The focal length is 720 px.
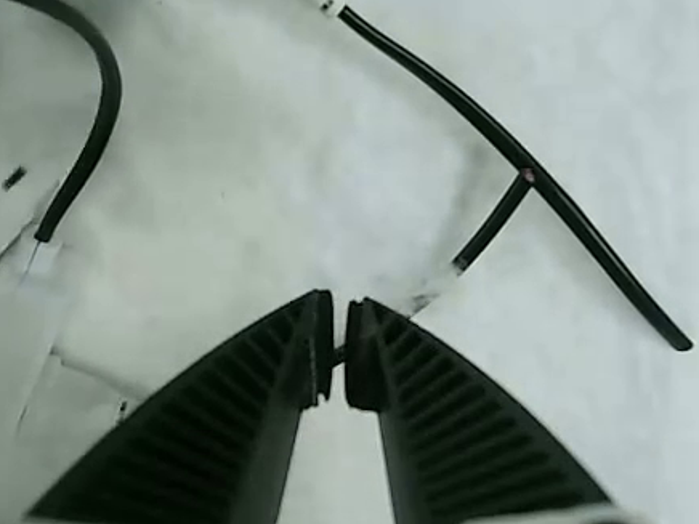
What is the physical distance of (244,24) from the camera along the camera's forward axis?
0.578ft

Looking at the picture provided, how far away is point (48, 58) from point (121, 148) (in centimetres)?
2.8

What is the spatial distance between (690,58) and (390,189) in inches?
3.17

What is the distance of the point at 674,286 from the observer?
7.55 inches

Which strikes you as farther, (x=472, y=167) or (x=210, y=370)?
(x=472, y=167)

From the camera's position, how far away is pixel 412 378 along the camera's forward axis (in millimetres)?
109

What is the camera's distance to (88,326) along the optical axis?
0.207 m

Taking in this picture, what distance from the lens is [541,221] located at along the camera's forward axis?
18.8cm

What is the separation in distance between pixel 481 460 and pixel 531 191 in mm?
107

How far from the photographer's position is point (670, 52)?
17.1cm

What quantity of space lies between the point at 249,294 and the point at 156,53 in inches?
2.65

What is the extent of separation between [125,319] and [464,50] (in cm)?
11.7

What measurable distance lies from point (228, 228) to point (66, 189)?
41 mm

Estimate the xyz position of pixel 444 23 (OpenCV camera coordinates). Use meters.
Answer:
(0.023, -0.058, 0.173)

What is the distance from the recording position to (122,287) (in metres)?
0.203

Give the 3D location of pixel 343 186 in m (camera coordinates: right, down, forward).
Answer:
(-0.001, -0.020, 0.189)

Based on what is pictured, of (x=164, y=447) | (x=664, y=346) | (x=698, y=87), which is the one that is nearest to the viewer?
(x=164, y=447)

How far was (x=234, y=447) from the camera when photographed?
0.095 meters

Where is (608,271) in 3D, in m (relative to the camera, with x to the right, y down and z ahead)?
(0.068, 0.003, 0.189)

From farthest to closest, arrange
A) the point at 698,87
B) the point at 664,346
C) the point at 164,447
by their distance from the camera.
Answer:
the point at 664,346, the point at 698,87, the point at 164,447

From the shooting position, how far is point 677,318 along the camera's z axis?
195mm

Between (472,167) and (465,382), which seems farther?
(472,167)

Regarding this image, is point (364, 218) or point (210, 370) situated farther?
point (364, 218)
